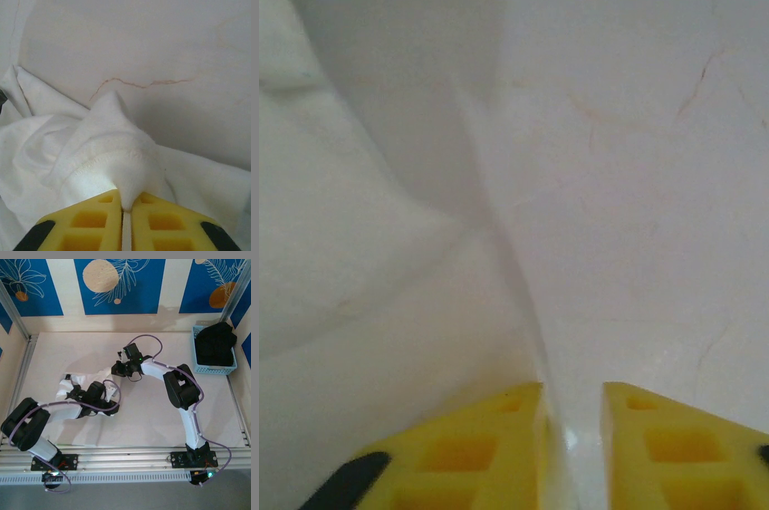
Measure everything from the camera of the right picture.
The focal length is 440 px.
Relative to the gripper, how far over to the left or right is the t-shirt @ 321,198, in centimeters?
left 6
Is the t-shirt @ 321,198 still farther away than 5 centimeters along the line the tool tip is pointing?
No.
